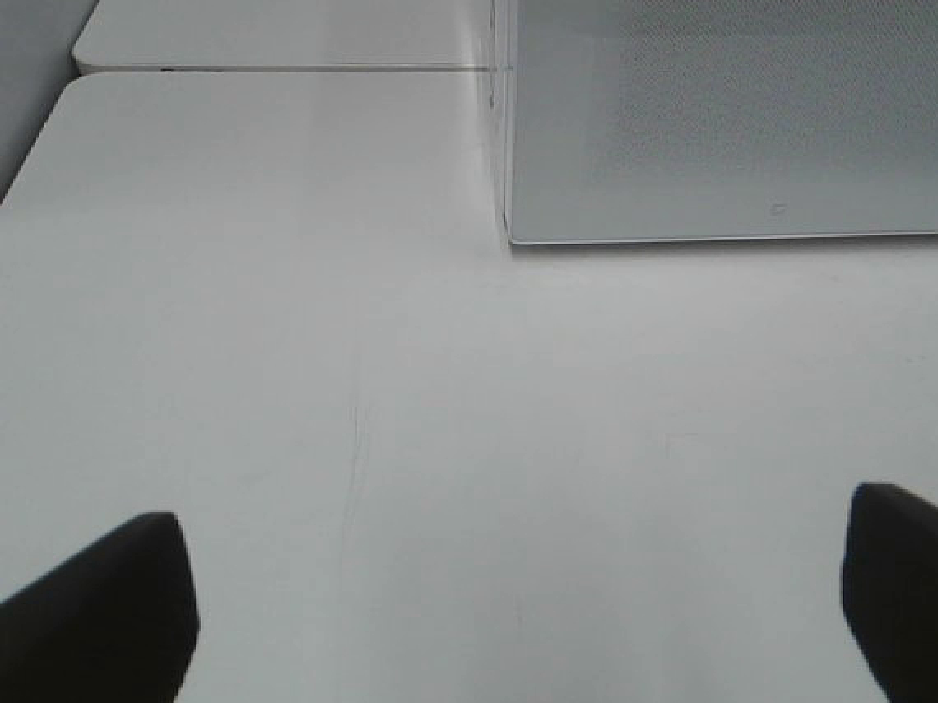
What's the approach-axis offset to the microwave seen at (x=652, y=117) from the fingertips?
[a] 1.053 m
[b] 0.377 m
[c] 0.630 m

[b]

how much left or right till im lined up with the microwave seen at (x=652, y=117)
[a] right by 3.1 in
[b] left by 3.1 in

[a]

